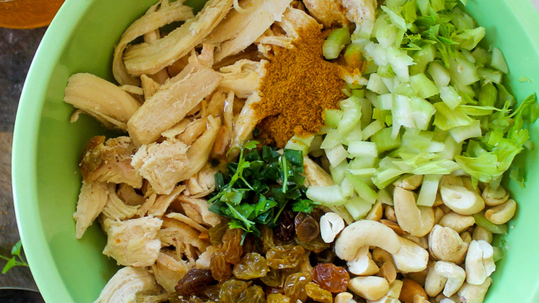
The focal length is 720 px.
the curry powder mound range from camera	289 mm
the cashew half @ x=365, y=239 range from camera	283 mm
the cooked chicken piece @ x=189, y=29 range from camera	300 mm
